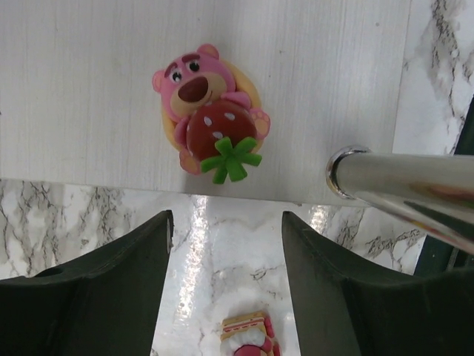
The flowery pink toy near (x=201, y=88) — how far ahead of the fingertips along the approach axis (meters)? Just the number.
0.033
Relative to the hand, does the flowery pink toy near (x=201, y=88) fall on the left or right?
left
